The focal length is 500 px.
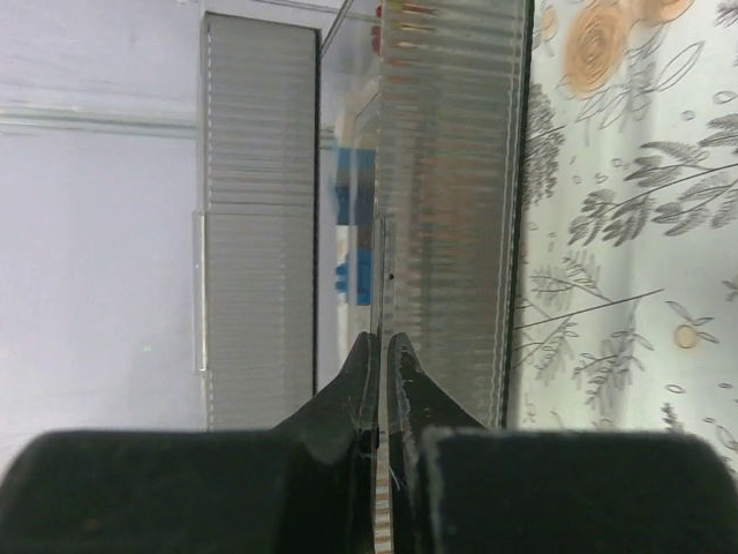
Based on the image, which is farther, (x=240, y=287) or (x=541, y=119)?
(x=541, y=119)

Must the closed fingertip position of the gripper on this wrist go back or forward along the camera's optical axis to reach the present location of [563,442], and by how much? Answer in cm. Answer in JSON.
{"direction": "back", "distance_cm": 11.6}

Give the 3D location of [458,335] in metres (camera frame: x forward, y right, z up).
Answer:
(0.257, 0.046, -0.030)

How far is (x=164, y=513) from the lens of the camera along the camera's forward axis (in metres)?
0.03

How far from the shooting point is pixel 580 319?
0.710 ft

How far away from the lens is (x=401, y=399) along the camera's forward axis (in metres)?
0.09

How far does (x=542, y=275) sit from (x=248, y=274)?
0.14 metres

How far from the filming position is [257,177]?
0.22 metres

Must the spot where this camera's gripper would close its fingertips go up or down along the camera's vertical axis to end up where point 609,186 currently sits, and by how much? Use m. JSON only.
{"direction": "up", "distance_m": 0.057}

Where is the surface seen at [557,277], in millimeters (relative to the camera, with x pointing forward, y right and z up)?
(233, 89, 0)

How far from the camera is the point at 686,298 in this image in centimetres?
16.2

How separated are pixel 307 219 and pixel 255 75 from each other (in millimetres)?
66

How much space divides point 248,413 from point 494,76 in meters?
0.20

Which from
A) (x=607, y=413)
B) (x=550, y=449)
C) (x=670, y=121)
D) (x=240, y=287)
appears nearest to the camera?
(x=550, y=449)

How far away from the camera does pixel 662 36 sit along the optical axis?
17.2cm

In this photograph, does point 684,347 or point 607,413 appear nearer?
point 684,347

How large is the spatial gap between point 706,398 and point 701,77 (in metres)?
0.10

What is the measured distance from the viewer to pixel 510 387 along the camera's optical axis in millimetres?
275

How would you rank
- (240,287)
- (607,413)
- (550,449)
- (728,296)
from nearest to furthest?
(550,449) < (728,296) < (607,413) < (240,287)

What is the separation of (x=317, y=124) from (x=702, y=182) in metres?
0.15

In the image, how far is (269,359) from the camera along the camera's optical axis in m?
0.23

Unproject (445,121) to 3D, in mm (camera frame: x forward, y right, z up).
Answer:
(242, 37, 75)

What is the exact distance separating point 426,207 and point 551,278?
7.0cm

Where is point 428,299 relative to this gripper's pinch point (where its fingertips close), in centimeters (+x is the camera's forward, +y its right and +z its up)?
(10.0, 2.5, 0.9)

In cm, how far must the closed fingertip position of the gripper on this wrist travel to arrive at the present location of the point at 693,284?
10.5

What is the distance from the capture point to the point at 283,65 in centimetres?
22.3

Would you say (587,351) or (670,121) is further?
(587,351)
